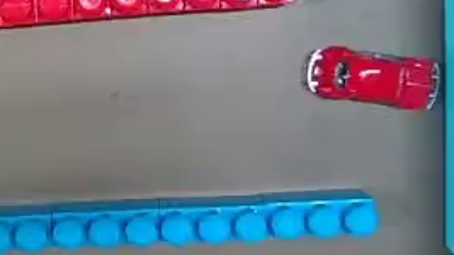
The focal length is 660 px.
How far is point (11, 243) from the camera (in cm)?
57.0
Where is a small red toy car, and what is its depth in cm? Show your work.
Location: (403, 82)
Opposite edges: (306, 68), (438, 86)
Apparent span = sqrt((438 - 306)^2 + (86 - 68)^2) = 133 px
Real span ≈ 11.3 cm
Distance = focal length * real span / apparent span = 660 * 11.3 / 133 = 56.1 cm
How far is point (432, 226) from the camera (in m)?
0.61
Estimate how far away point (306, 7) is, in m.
0.59
